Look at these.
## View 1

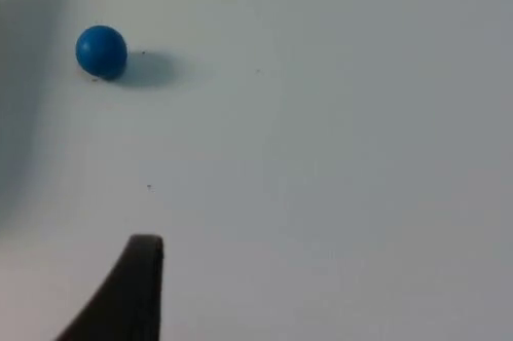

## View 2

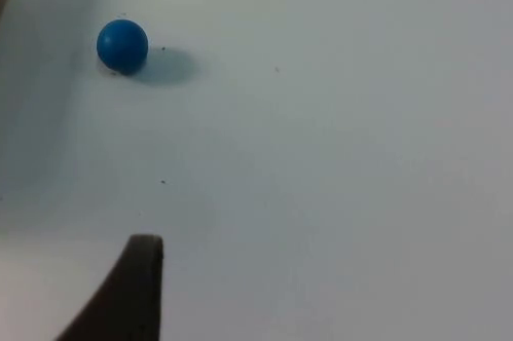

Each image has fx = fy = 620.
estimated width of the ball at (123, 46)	1.7 inches
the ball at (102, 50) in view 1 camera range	19.7 inches
